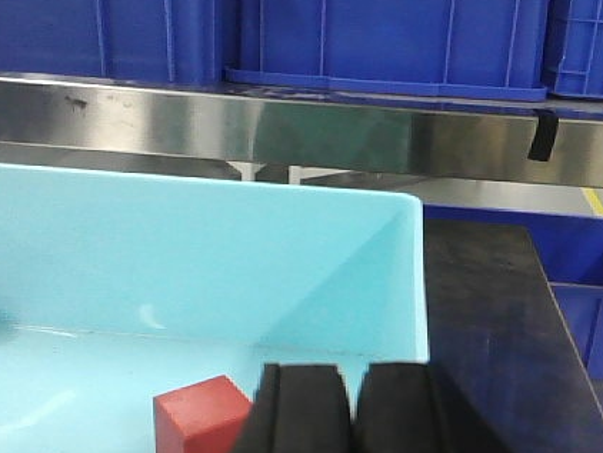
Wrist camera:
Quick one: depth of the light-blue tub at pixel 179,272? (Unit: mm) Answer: Around 417 millimeters.
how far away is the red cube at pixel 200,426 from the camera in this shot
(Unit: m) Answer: Around 0.297 meters.
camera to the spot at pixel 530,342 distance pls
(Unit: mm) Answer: Around 433 millimeters.
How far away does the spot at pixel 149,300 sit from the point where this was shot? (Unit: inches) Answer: Around 16.8 inches.
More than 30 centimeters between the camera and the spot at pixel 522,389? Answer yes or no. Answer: Yes.
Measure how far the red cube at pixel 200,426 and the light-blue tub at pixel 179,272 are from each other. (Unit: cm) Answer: Around 13.6 centimeters.
